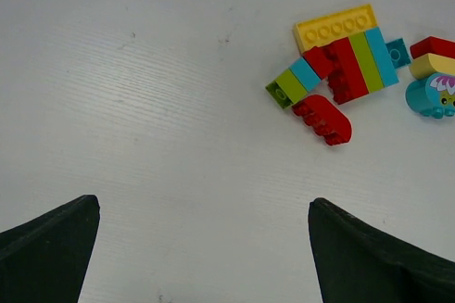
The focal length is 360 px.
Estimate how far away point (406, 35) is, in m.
0.419
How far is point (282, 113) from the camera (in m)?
0.384
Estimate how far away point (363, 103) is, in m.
0.402
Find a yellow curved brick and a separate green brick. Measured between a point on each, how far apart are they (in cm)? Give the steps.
Yellow curved brick: pixel (431, 64), depth ≈ 38.6 cm
Separate green brick: pixel (359, 41), depth ≈ 36.8 cm
Offset in the image plane ≈ 8.7 cm
Depth offset = 38.6 - 36.8 = 1.8 cm
Straight-line distance = sqrt(offset in the image plane^2 + depth offset^2) = sqrt(8.7^2 + 1.8^2) = 8.9 cm
